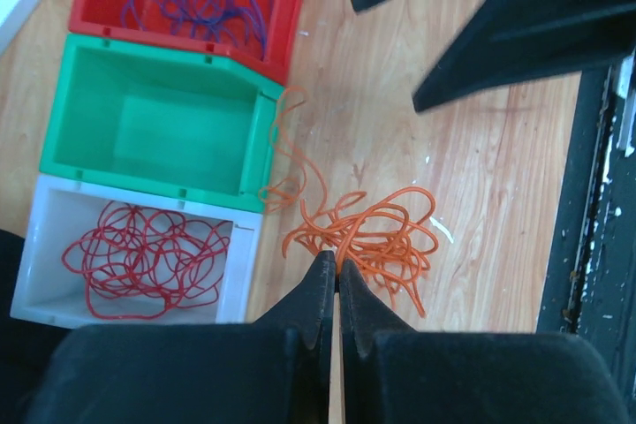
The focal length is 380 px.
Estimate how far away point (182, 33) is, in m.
0.390
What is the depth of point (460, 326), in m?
0.379
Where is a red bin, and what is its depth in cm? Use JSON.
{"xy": [102, 24], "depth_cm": 33.7}
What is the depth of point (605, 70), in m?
0.387
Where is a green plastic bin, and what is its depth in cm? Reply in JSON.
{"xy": [162, 118], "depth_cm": 39.0}
